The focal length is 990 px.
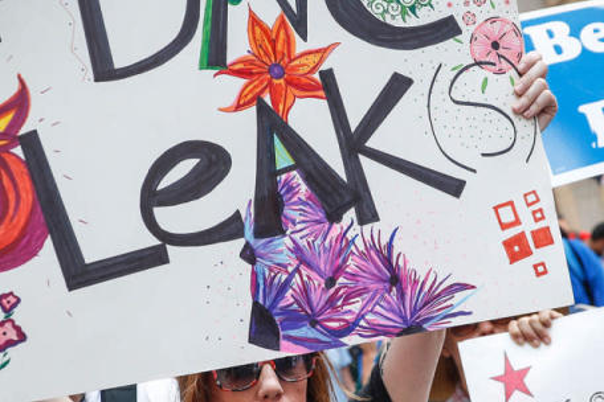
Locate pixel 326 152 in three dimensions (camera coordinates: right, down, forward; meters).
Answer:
(0.04, -0.09, 1.79)

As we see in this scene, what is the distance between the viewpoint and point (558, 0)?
8.46 metres

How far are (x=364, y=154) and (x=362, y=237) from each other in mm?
153

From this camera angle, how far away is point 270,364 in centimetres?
191

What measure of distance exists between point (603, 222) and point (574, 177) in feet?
18.1

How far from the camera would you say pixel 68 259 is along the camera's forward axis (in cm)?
173

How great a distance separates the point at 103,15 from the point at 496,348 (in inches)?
46.4

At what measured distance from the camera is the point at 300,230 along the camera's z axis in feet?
5.77

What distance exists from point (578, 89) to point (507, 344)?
892 millimetres

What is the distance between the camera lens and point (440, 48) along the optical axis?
6.03 ft

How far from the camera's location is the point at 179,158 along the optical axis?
1.77 metres

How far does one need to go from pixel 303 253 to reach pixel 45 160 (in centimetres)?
48

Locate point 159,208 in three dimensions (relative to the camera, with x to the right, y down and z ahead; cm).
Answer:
(-25, 1, 175)

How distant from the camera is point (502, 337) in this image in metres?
2.33

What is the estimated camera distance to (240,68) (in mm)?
1809

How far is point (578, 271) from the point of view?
3745 mm

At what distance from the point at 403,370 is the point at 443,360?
2.58 feet

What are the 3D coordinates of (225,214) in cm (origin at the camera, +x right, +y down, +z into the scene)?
(-13, 3, 176)
